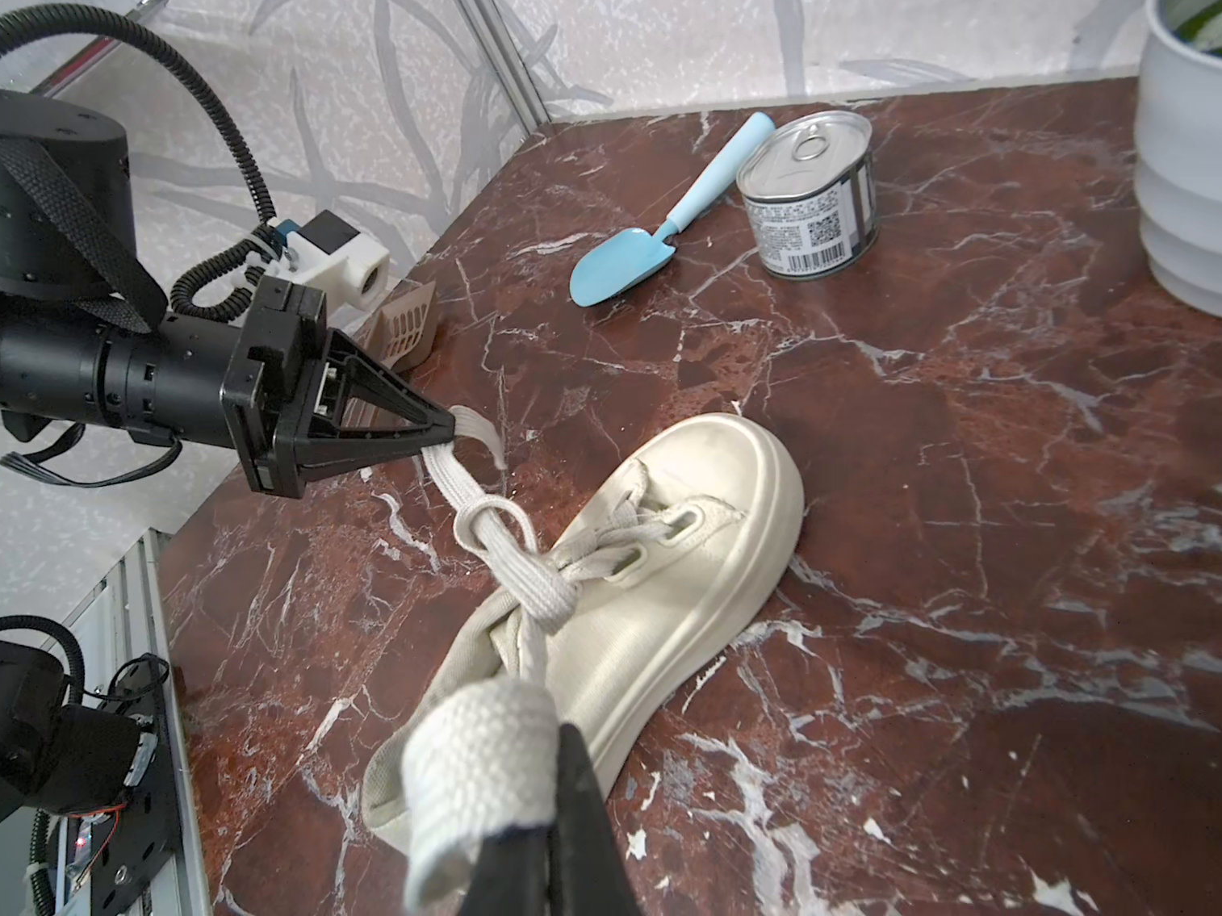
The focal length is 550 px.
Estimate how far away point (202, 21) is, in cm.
56.4
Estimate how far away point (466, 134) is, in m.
0.759
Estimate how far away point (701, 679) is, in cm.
26.5
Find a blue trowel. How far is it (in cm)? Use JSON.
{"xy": [627, 258], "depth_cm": 45.3}
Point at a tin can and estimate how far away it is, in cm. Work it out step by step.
Position in the image: (805, 181)
Edge pixels: (793, 122), (840, 269)
Size in pixels = sqrt((840 - 793)^2 + (269 - 122)^2) = 154 px
Real size: about 9.7 cm
Depth = focal length * real size / size in pixels = 550 * 9.7 / 154 = 34.6 cm
